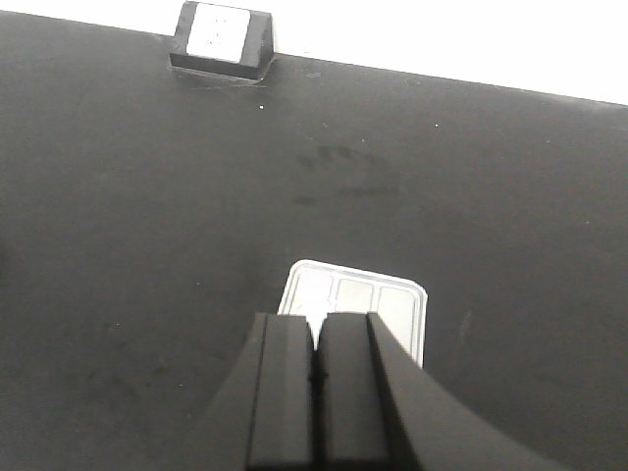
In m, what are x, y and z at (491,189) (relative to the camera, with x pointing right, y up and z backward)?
(0.231, 0.038, -0.632)

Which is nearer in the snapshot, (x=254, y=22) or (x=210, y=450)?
(x=210, y=450)

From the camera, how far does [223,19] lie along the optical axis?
0.773 m

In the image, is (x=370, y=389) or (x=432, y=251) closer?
(x=370, y=389)

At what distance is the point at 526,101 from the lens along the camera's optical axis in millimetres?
768

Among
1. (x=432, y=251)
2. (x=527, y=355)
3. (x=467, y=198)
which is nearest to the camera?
(x=527, y=355)

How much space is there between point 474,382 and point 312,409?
0.421 metres

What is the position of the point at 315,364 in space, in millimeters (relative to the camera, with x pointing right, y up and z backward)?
(0, -29, -98)

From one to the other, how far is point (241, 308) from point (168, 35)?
1.880ft

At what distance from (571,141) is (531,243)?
0.742ft

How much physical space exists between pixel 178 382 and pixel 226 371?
0.045 m

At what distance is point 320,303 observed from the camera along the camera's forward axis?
49.7 cm

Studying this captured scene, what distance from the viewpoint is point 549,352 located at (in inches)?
18.93

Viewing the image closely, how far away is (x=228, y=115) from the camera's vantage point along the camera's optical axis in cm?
71.0

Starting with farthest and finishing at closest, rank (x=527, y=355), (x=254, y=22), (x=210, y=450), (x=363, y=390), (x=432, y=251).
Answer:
(x=254, y=22) > (x=432, y=251) > (x=527, y=355) > (x=363, y=390) > (x=210, y=450)

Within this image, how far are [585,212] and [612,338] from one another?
0.586ft

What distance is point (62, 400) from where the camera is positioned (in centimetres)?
42.9

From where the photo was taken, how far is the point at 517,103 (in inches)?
30.04

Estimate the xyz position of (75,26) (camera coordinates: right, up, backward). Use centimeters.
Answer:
(-41.6, 33.9, -85.8)

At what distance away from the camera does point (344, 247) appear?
55.6 cm

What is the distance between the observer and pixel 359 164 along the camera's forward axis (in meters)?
0.652

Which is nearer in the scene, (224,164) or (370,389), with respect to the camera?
(370,389)

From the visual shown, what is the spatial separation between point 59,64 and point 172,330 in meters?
0.534
